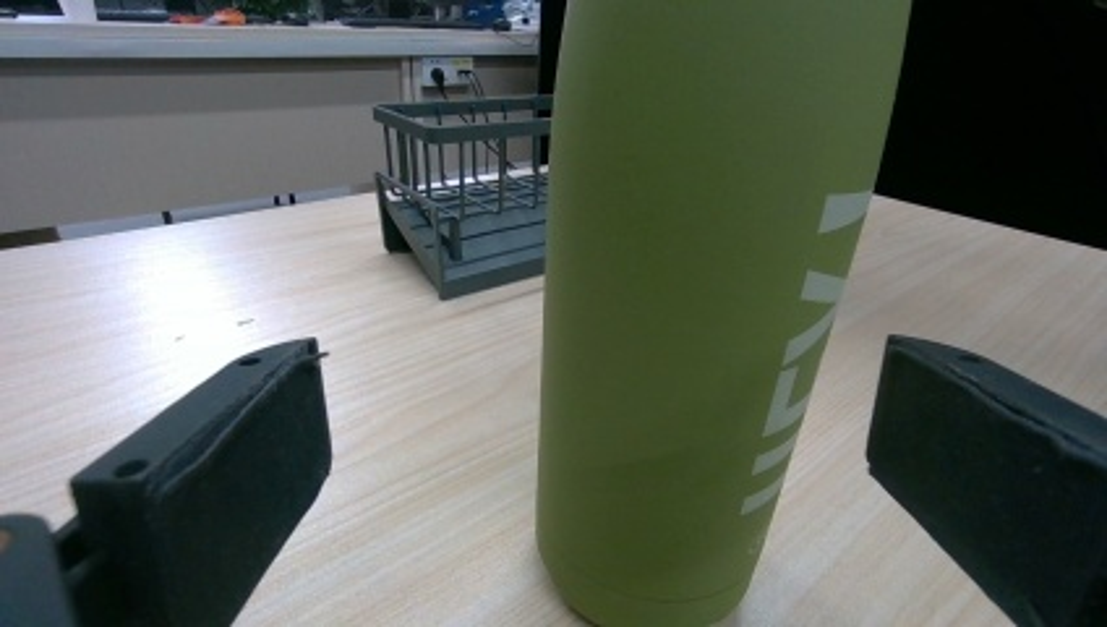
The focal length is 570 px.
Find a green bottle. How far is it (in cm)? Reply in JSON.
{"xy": [724, 97], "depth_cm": 9.3}
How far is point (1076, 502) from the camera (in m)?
0.060
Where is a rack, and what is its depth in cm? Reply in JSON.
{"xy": [479, 192], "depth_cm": 47.4}
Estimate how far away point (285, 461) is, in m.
0.079
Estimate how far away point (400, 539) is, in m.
0.190
